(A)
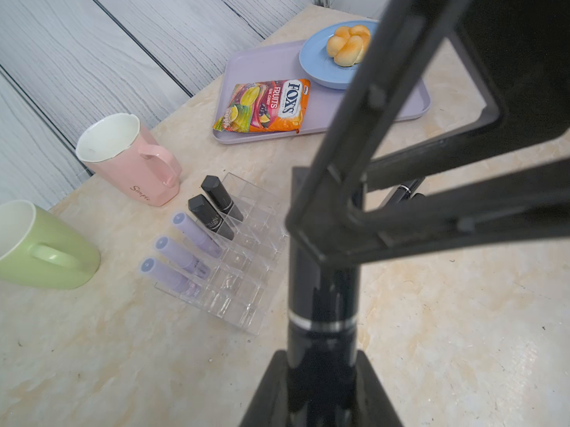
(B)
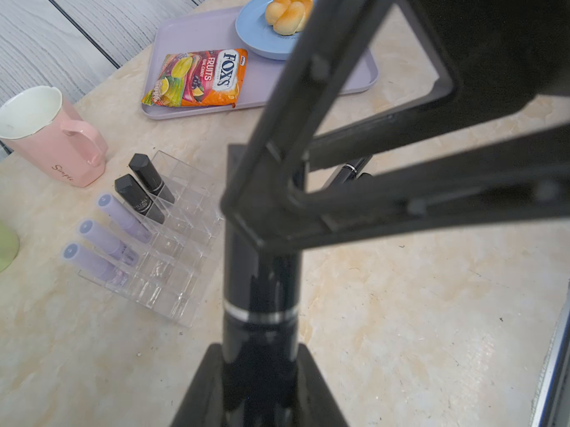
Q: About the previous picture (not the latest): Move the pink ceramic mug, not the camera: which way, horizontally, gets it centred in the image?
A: Right
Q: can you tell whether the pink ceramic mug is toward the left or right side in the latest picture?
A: Left
